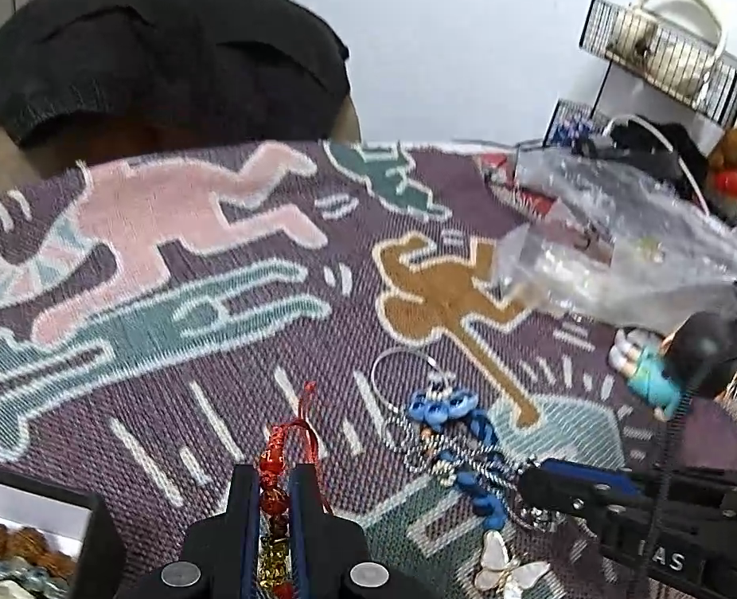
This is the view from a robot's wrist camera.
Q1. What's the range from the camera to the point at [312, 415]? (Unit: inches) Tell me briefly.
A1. About 10.1 inches from the camera.

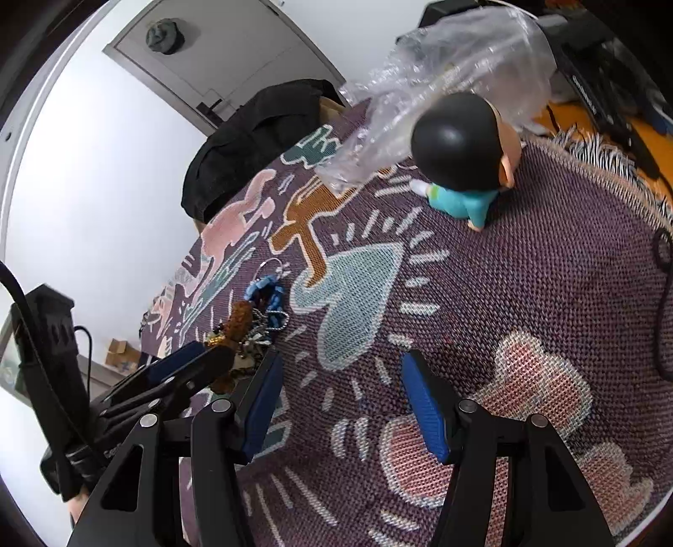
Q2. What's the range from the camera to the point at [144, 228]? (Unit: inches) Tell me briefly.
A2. About 55.3 inches from the camera.

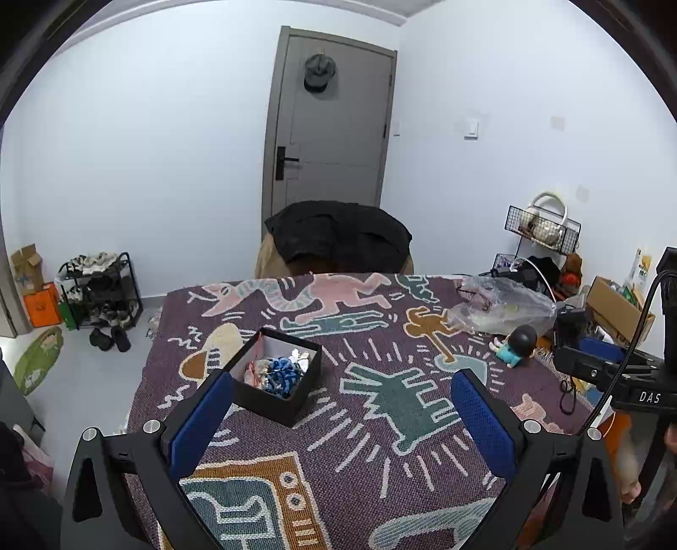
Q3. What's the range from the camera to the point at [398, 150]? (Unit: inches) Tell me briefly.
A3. About 62.5 inches from the camera.

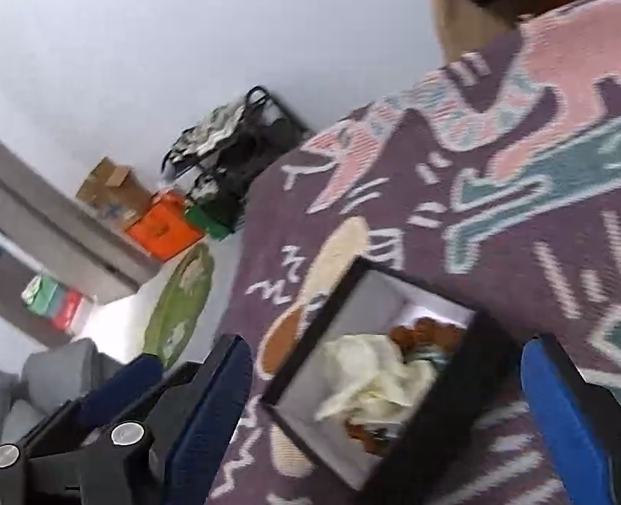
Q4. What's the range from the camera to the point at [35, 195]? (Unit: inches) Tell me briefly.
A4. About 93.1 inches from the camera.

